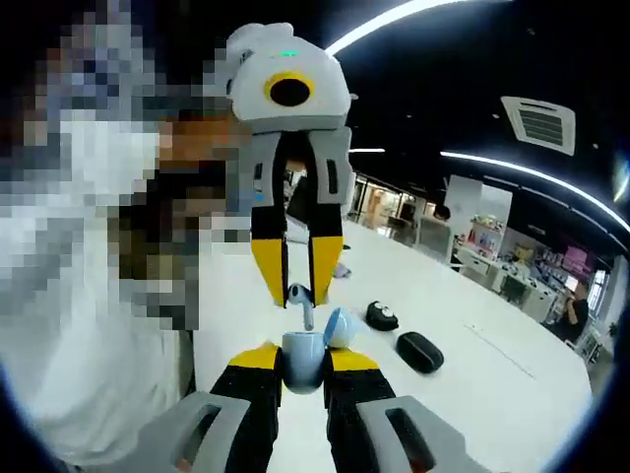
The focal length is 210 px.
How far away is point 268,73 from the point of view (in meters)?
0.086

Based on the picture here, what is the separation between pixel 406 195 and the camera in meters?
4.997

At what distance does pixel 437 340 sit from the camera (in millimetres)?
328

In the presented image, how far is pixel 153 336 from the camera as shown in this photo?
0.658 ft

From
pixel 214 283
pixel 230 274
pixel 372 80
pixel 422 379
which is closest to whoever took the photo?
pixel 422 379

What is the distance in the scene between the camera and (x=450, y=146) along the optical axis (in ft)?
9.549

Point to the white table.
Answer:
[512, 395]

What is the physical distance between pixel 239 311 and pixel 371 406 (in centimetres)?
29.7

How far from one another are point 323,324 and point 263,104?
1.050 ft

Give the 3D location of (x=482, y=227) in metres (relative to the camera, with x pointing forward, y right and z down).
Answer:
(2.791, 3.251, -0.417)

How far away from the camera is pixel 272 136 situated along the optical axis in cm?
13.2

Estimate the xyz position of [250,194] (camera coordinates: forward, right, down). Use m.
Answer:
(0.135, -0.038, -0.038)

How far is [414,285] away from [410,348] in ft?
1.268

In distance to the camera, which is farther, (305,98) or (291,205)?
(291,205)

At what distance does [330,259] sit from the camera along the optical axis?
0.135 m

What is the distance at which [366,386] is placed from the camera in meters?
0.065

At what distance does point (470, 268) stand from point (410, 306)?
276.0cm

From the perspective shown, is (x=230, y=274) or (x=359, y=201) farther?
(x=359, y=201)
